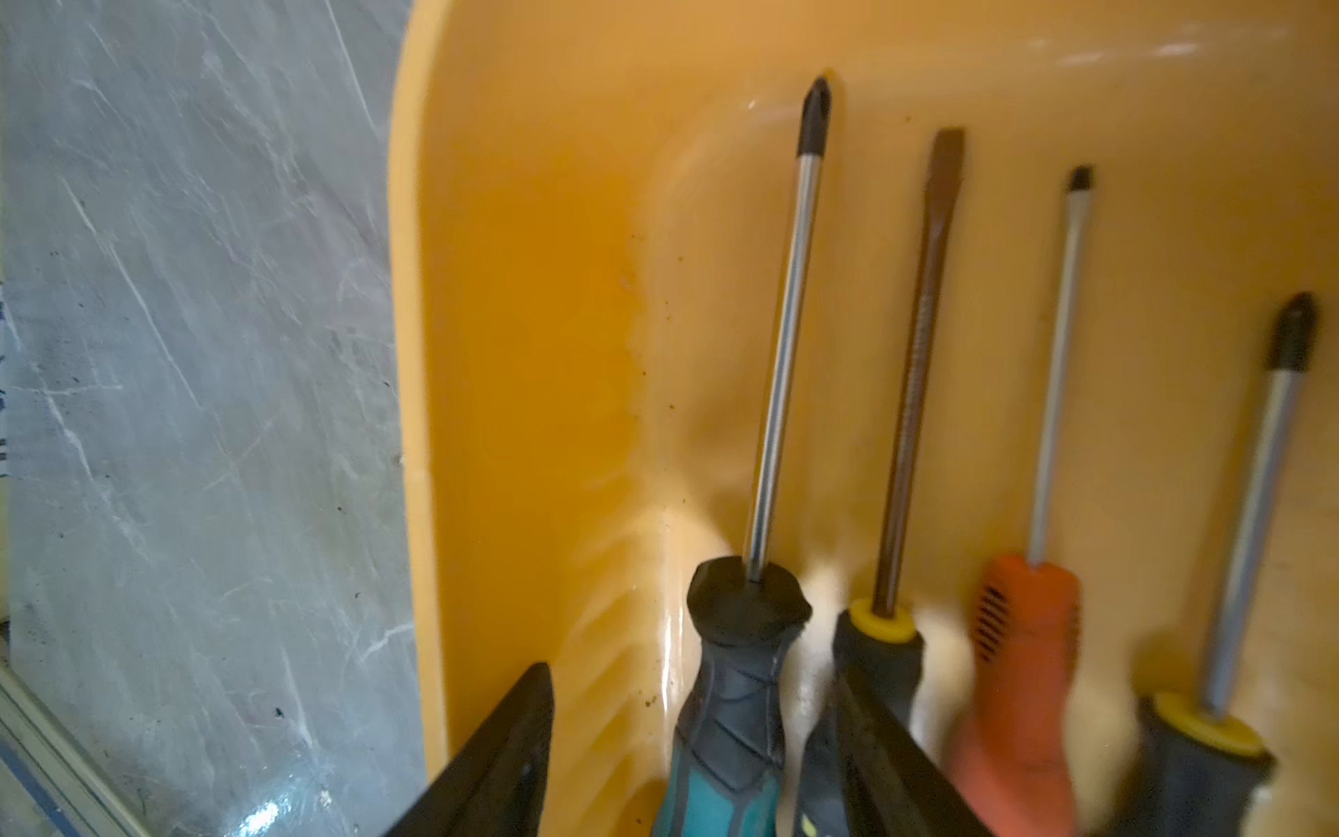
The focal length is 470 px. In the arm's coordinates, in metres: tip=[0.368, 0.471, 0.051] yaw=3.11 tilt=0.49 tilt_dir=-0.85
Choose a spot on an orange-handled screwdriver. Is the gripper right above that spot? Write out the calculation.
Orange-handled screwdriver: pixel (1029, 651)
Spot straight below the gripper: (687, 665)
Error right in the picture ≈ 0.068 m
Error up in the picture ≈ 0.005 m
Picture right, in the arm's axes = (cos(yaw), sin(yaw)) = (cos(3.11), sin(3.11)) = (-1.000, 0.032)
Picture up, in the arm's axes = (-sin(yaw), cos(yaw)) = (-0.032, -1.000)
Move = error right × picture right + error up × picture up = 0.068 × (-1.000, 0.032) + 0.005 × (-0.032, -1.000) = (-0.068, -0.003) m
Goal = tip + move = (0.368, 0.471) + (-0.068, -0.003) = (0.300, 0.468) m
Distance to move = √((-0.068)² + (-0.003)²) = 0.068 m
Lined up (within 0.02 m)? 0.068 ≥ 0.02, so no
